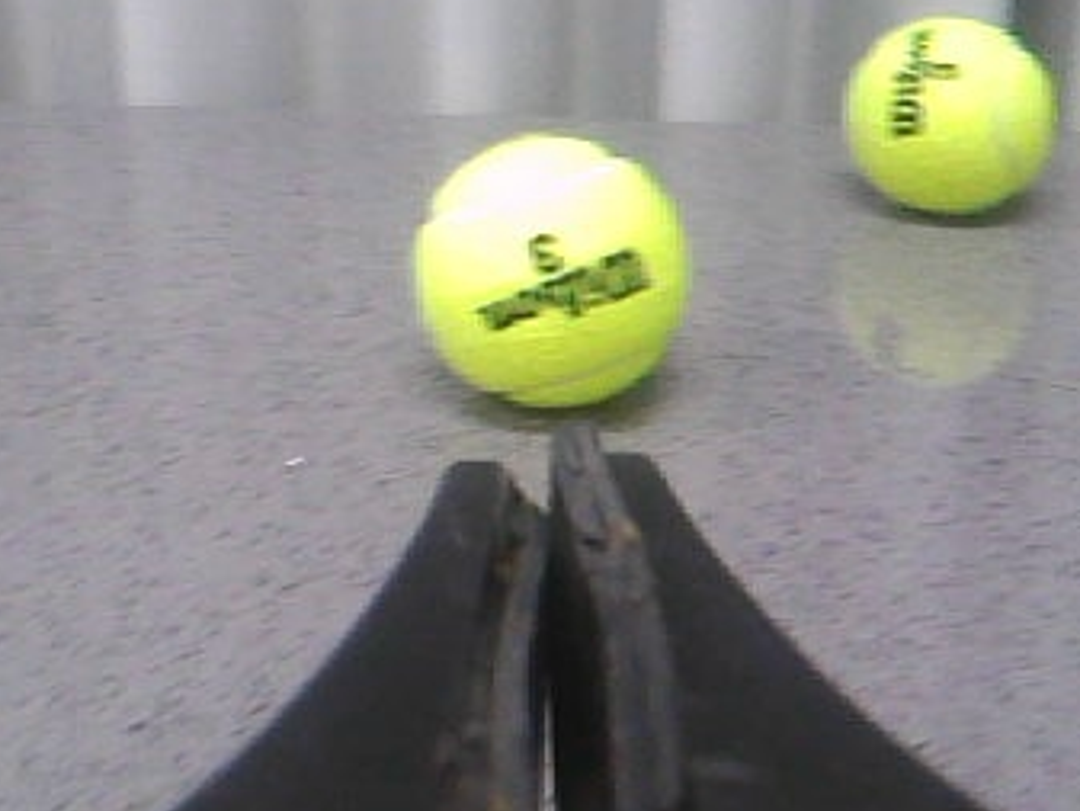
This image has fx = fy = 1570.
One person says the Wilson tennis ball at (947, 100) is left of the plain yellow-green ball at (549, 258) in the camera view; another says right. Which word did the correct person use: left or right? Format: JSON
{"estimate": "right"}
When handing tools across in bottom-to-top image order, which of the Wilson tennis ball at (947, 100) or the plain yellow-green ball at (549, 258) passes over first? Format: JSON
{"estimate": "the plain yellow-green ball"}
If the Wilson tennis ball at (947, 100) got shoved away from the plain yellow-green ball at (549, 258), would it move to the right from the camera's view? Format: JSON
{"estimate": "yes"}
